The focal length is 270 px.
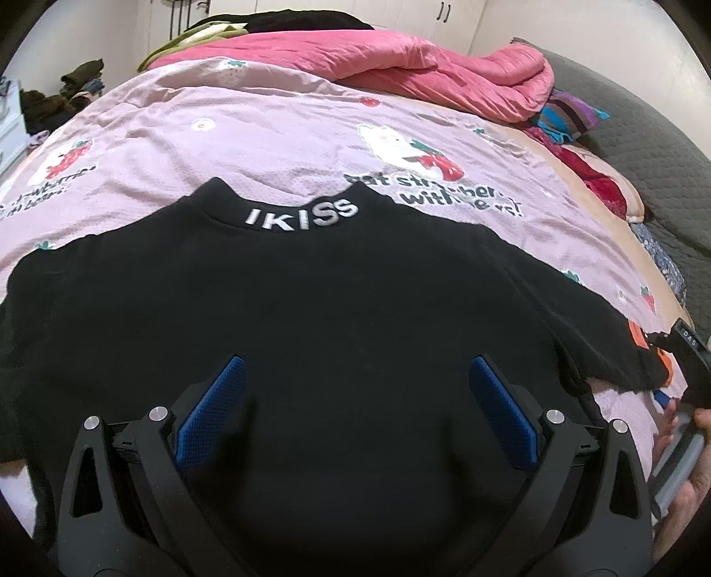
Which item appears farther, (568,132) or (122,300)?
(568,132)

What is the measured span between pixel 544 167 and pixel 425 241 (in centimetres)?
55.3

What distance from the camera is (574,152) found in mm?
766

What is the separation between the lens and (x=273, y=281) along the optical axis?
162 millimetres

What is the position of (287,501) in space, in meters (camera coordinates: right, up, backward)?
(-0.030, -0.096, -0.089)

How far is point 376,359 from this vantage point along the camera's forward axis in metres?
0.143

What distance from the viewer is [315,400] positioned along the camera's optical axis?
0.120 metres

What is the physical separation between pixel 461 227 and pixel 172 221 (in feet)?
0.802

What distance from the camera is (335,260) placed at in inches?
7.27

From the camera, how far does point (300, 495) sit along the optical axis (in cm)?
9.1

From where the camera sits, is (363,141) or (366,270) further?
(363,141)

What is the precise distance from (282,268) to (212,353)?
71mm

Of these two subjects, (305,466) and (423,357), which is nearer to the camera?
(305,466)

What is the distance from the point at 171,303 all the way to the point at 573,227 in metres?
0.491

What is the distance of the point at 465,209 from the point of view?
280 mm

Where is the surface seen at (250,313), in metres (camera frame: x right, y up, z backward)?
(-0.057, -0.017, -0.142)

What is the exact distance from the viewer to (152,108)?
29.0 cm

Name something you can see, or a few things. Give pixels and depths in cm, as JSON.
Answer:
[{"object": "lilac strawberry-print sheet", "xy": [267, 142], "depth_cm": 28.5}, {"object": "pink quilt", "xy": [400, 62], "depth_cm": 60.5}]
